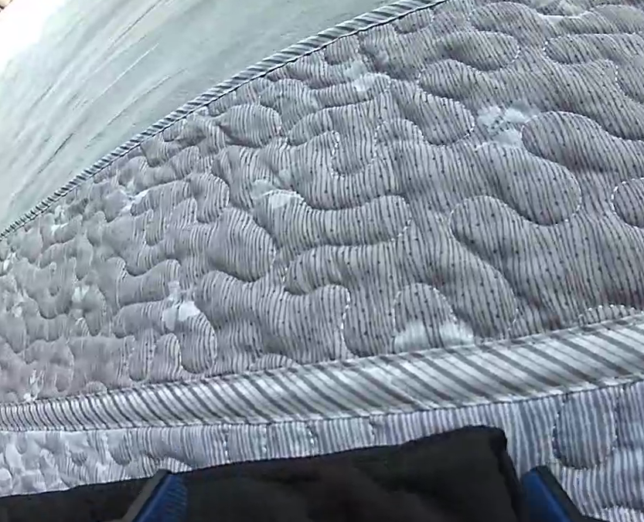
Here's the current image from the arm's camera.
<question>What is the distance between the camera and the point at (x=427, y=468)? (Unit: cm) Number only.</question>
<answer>10.5</answer>
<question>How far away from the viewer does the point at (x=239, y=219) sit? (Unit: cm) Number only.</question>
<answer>18.2</answer>
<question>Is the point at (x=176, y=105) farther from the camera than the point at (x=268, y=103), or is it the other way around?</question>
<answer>point at (x=176, y=105)</answer>
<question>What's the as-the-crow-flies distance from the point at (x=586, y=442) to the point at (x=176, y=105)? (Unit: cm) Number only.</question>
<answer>25.7</answer>
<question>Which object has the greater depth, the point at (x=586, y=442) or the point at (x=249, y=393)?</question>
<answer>point at (x=249, y=393)</answer>
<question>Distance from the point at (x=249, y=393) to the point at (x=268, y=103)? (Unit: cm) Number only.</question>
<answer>12.9</answer>
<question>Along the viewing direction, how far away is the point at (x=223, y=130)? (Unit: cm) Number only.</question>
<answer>22.0</answer>
